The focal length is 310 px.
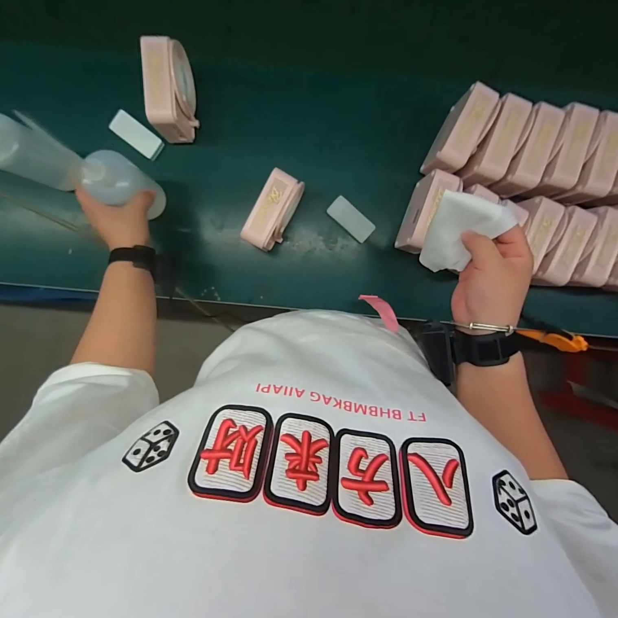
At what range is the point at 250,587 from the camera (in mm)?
143

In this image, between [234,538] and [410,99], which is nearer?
[234,538]

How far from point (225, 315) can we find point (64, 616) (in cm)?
56.7

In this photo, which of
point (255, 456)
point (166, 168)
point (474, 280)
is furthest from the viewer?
point (166, 168)

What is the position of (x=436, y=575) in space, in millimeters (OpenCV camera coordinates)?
(65, 135, 159)

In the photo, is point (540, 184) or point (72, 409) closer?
point (72, 409)

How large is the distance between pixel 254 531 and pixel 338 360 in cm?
14.9

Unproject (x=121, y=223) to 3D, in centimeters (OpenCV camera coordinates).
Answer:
(-27.2, -12.5, 45.8)

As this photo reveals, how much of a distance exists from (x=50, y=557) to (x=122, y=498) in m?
0.03

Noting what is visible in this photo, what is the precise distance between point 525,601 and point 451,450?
0.07m

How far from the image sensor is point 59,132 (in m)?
0.62

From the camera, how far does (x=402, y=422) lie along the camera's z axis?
222mm

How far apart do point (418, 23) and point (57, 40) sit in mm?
685

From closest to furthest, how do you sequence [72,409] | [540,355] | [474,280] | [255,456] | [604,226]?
[255,456], [72,409], [474,280], [604,226], [540,355]

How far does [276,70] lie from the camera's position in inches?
24.74

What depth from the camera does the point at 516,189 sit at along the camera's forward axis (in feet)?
1.70

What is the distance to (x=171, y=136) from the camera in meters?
0.54

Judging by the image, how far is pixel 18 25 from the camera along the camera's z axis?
1.941 feet

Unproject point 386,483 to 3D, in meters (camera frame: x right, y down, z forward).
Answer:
(0.047, 0.107, 0.193)

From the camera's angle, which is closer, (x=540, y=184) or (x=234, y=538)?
(x=234, y=538)

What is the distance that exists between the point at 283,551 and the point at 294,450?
0.165ft

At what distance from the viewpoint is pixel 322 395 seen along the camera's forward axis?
0.23 meters

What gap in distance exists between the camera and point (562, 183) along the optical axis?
0.50m
